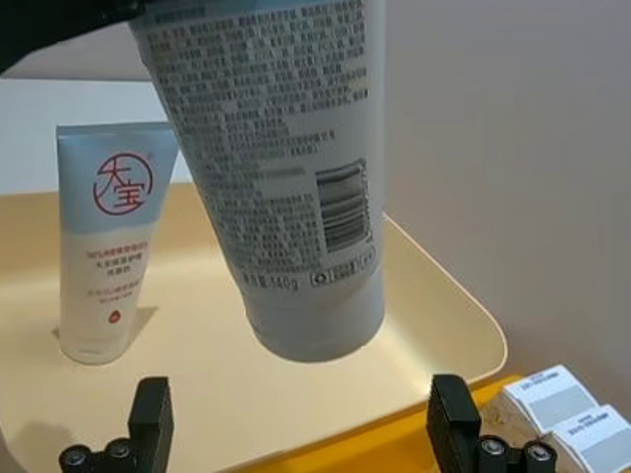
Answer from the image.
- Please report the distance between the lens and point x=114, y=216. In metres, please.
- approx. 0.359m
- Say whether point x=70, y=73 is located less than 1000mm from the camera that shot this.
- yes
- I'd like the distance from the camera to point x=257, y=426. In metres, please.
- approx. 0.420m
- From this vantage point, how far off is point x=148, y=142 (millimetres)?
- approx. 352mm
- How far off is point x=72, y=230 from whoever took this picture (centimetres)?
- approx. 35.1cm
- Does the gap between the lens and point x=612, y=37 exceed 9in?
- yes
